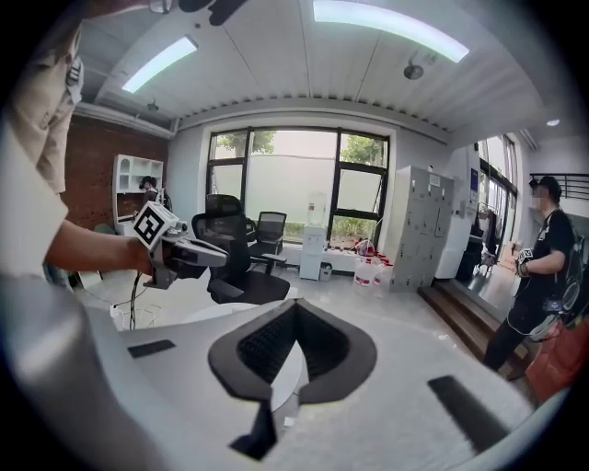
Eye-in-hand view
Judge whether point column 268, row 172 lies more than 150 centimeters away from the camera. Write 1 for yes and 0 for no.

1

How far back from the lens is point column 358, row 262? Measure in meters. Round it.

Depth: 1.88 meters.

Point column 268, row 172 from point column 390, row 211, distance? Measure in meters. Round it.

It's about 2.31 meters.

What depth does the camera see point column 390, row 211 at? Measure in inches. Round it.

I'd estimate 81 inches.

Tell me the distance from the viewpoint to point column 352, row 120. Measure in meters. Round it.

Estimated at 1.87 meters.

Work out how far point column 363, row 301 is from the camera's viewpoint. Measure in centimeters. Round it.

It's 167 centimeters away.

